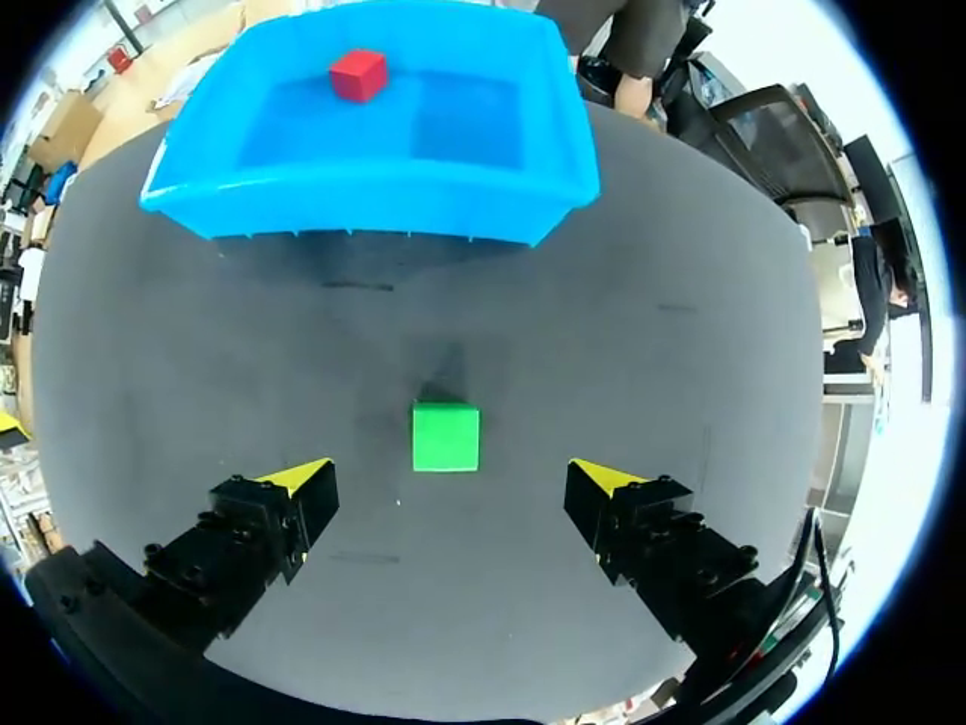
The green cube has a width of 1.1 inches.
The blue plastic box has a depth from the camera of 6.8 inches.
